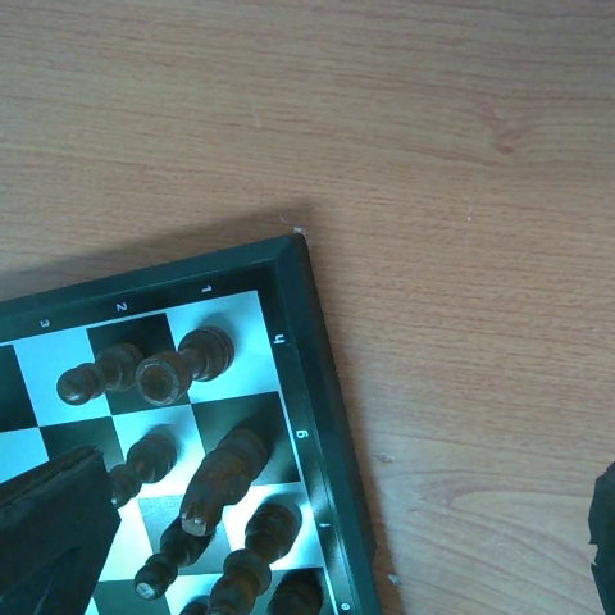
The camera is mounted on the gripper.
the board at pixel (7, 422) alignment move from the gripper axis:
0.128 m left and 0.045 m down.
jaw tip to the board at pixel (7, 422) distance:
0.154 m.
